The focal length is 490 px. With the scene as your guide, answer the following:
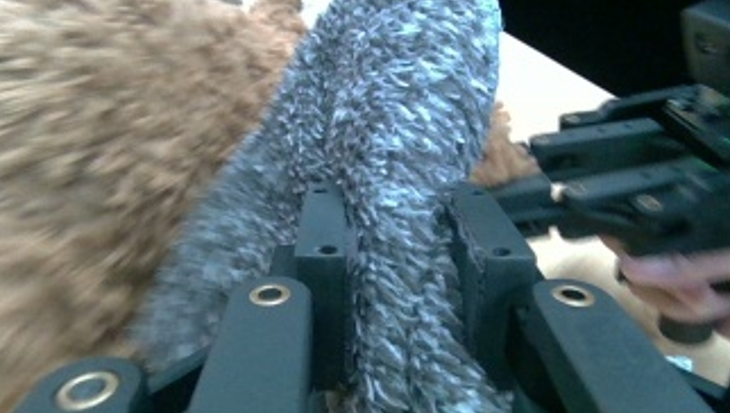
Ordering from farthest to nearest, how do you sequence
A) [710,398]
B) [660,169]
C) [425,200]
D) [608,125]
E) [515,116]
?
1. [515,116]
2. [608,125]
3. [660,169]
4. [425,200]
5. [710,398]

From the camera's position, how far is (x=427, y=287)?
8.8cm

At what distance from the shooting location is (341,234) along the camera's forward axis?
8.6cm

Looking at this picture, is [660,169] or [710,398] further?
[660,169]

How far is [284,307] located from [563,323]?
3.9 cm

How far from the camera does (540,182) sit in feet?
0.583

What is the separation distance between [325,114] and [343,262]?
48mm

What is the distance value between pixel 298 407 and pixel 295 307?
0.061ft

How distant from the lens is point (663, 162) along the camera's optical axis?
18.7 centimetres

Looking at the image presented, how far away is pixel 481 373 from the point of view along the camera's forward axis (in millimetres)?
80

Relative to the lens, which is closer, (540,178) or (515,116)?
(540,178)

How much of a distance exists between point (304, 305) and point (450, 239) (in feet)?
0.117

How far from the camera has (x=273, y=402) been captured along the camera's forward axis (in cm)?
5.3

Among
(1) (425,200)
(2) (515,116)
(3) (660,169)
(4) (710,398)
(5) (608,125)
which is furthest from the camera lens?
(2) (515,116)

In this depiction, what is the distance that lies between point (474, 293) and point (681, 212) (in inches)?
4.26

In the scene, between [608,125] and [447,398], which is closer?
[447,398]

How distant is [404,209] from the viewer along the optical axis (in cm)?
9.5

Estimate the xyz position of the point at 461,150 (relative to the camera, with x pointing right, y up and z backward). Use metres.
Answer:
(0.020, 0.012, -0.104)

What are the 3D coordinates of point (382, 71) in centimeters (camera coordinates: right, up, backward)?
(0.4, 2.9, -10.6)

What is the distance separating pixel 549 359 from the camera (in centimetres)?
6.5

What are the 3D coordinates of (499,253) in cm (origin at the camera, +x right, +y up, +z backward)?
(2.2, -0.8, -8.0)

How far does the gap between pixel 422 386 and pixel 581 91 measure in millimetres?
443

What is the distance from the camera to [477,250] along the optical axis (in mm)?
81
